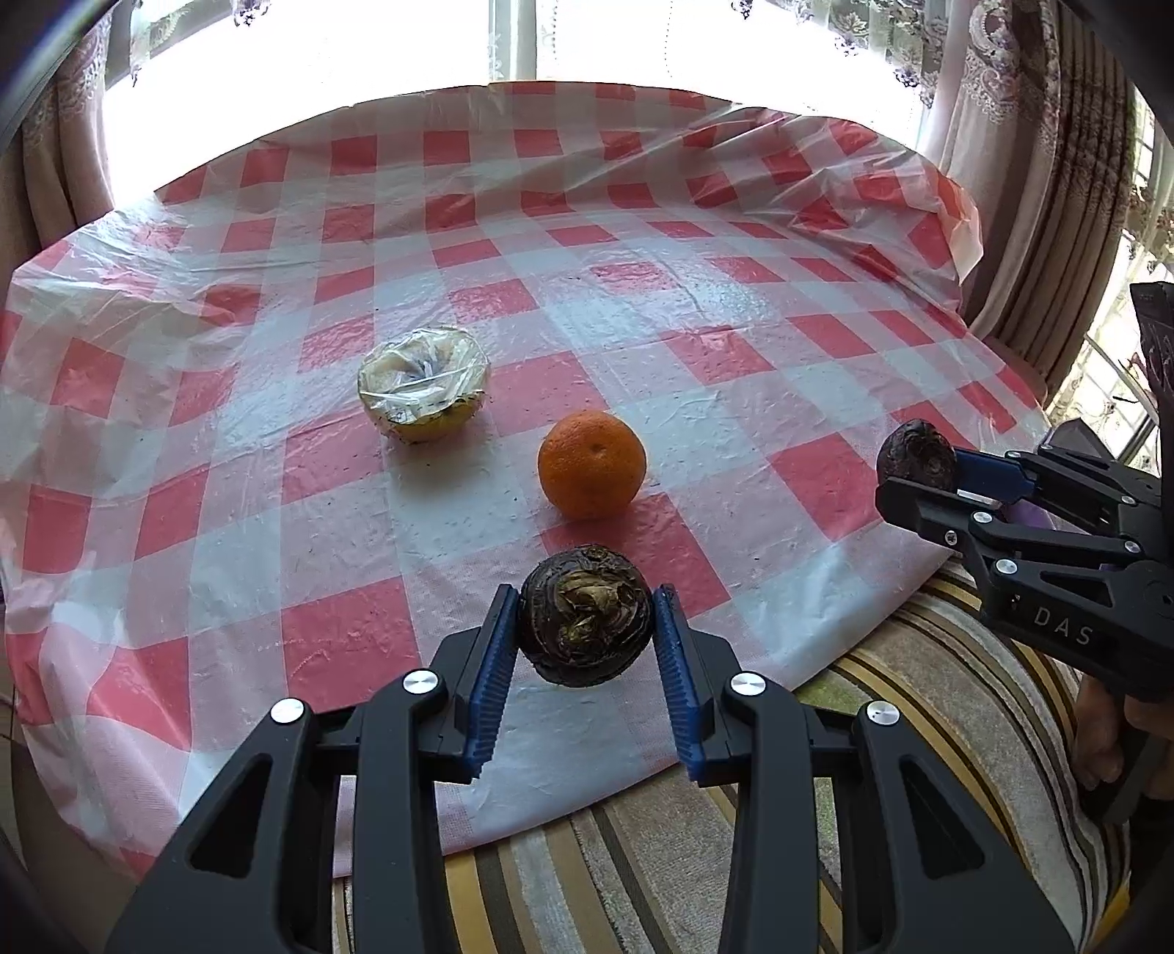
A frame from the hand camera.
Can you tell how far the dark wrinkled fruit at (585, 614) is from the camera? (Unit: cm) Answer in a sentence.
Along the camera's viewing axis, the dark wrinkled fruit at (585, 614) is 11 centimetres out.
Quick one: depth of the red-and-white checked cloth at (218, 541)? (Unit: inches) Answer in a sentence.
The camera sees the red-and-white checked cloth at (218, 541) at a depth of 6 inches.
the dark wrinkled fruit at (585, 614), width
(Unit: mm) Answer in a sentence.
A gripper closing on the dark wrinkled fruit at (585, 614) needs an opening of about 36 millimetres.
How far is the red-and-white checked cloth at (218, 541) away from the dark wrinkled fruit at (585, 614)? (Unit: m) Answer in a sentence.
A string stretched from the red-and-white checked cloth at (218, 541) to the dark wrinkled fruit at (585, 614) would measure 0.19 metres.
